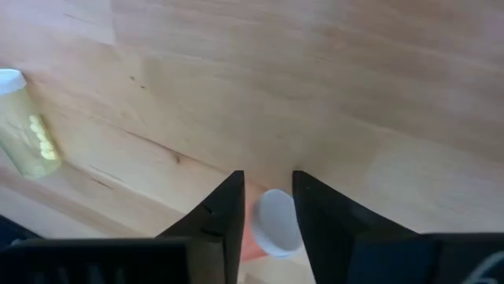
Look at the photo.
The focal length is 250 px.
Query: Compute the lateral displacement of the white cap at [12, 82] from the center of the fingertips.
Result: 14.2 centimetres to the left.
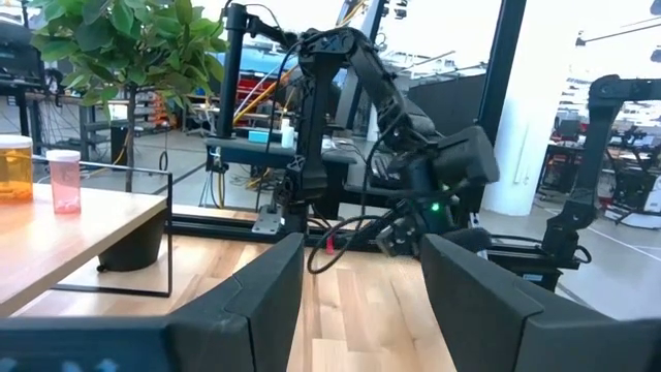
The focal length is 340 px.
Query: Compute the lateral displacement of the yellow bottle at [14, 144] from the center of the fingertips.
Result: 33.7 centimetres to the left.
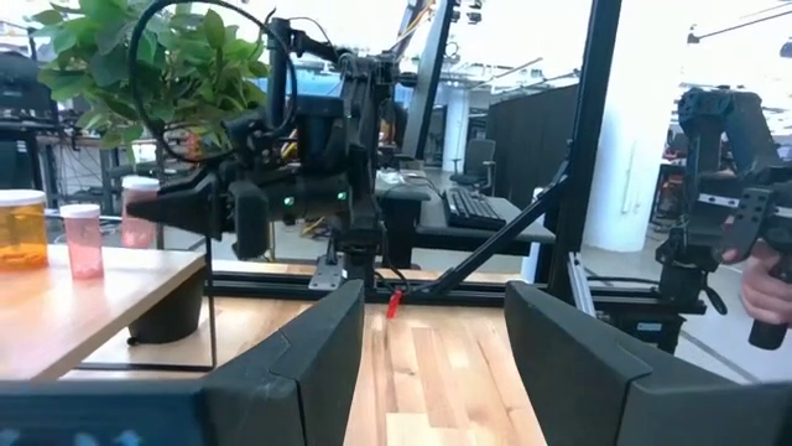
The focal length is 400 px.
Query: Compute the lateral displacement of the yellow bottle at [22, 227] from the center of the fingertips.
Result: 34.5 centimetres to the left.
